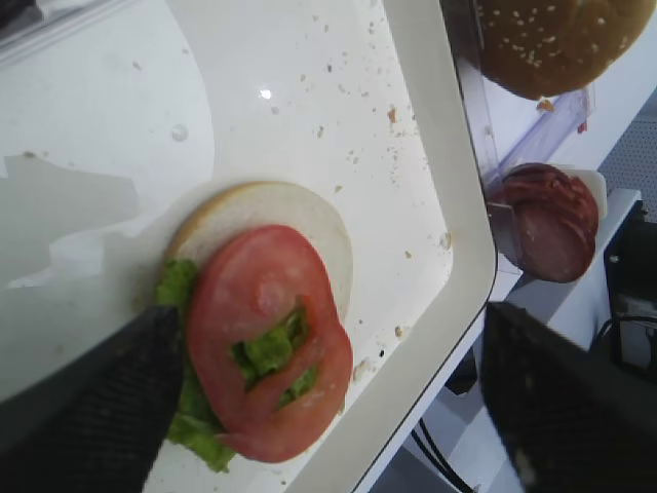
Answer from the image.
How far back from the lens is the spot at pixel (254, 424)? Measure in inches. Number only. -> 6.8
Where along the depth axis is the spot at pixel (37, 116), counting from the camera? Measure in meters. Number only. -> 0.142
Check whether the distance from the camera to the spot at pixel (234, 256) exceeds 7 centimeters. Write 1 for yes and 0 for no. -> 1
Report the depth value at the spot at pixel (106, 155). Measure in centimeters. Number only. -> 15.7
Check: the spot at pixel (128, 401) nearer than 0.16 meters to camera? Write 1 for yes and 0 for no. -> 1
